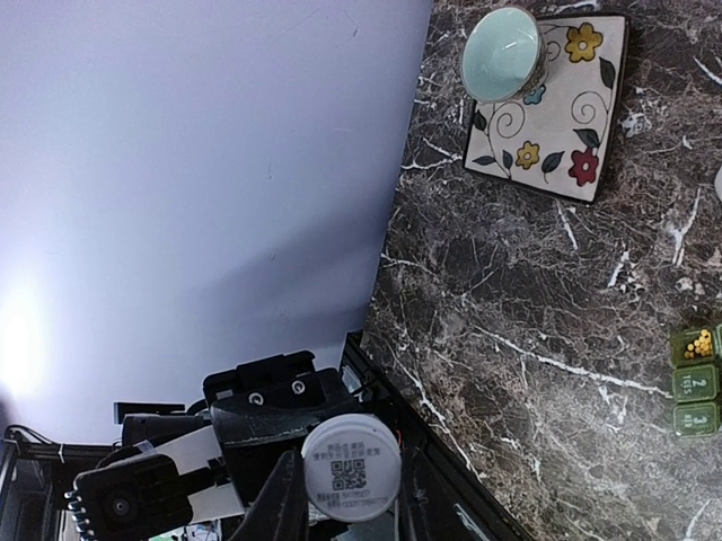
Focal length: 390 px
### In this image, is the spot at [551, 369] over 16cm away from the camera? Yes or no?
yes

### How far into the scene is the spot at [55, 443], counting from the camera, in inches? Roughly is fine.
24in

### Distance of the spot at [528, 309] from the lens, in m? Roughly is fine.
0.40m

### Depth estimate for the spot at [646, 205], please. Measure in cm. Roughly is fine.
28cm

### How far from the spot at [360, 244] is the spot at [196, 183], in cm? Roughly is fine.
32cm

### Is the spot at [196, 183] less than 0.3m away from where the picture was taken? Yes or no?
no

